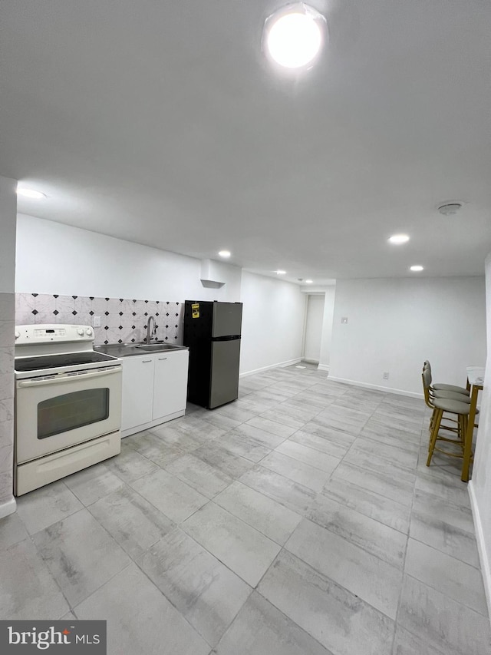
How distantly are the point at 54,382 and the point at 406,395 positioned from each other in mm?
5415

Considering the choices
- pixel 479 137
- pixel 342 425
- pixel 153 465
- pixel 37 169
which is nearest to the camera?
pixel 479 137

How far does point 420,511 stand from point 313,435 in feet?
4.09

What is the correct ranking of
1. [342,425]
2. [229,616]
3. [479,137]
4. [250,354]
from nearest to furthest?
[479,137]
[229,616]
[342,425]
[250,354]

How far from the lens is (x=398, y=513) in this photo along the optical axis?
1.99 metres

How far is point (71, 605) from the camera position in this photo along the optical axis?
4.10ft

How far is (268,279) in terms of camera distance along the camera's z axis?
601 cm

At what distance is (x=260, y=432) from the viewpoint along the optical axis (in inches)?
123

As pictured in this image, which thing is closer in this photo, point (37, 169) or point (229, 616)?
point (229, 616)

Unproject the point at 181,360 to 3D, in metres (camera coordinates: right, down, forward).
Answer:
(-0.81, 0.41, 3.32)

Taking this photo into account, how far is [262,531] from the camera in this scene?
1.74 meters

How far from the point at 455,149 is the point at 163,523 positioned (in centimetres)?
258

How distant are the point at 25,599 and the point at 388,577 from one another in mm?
1873

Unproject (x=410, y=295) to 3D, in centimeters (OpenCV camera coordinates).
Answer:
(304, -60, 488)

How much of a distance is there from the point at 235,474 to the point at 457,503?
5.95ft

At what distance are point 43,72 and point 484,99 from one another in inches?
57.1

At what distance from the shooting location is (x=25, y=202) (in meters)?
2.11

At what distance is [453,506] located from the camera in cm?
210

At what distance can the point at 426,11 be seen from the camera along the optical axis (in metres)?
0.61

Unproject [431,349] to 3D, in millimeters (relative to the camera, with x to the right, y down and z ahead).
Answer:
(3312, 382, 4699)

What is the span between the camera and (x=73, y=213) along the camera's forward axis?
2338mm

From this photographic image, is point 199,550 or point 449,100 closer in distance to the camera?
point 449,100

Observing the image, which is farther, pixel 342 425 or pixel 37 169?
pixel 342 425
